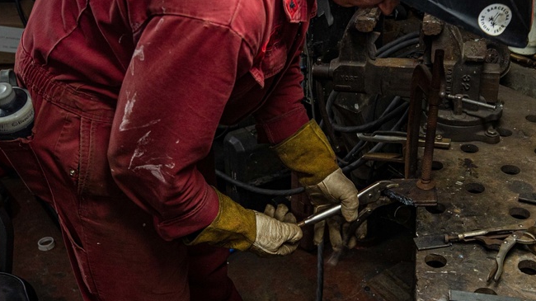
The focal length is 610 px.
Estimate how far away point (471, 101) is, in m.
2.412
